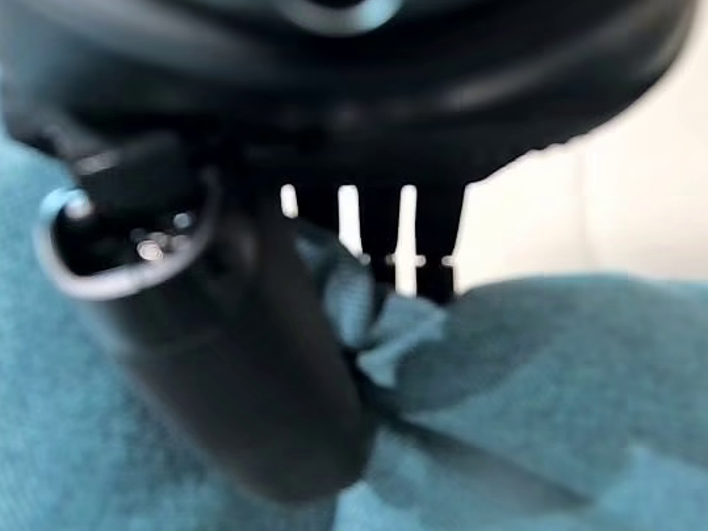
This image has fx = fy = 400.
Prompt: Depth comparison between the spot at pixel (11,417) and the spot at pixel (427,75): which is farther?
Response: the spot at pixel (11,417)

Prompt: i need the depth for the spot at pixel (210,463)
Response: about 2.8 inches

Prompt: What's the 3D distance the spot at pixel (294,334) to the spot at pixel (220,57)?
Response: about 1.6 inches

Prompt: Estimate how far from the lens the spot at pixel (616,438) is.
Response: about 3.1 inches

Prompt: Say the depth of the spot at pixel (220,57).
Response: about 1.8 inches

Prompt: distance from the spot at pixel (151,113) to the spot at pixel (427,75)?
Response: about 1.4 inches

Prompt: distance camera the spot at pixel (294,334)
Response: about 2.5 inches

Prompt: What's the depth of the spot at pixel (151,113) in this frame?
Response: about 2.1 inches

